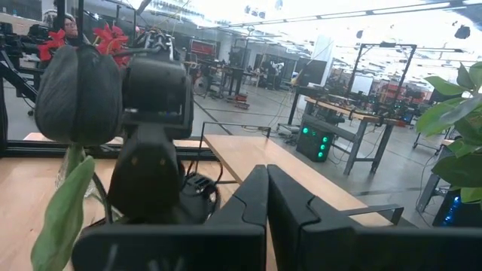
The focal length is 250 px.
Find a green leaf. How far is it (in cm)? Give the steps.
Position in the image: (50, 253)
Edge pixels: (46, 208), (82, 220)
Span in pixels = √((82 − 46)² + (220 − 208)²) = 38 px
True span ≈ 1.7 cm
Distance = focal length × true span / span in pixels = 250 × 1.7 / 38 = 11.2 cm
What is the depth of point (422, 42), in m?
3.956
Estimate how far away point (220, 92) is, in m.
5.342
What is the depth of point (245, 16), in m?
4.993
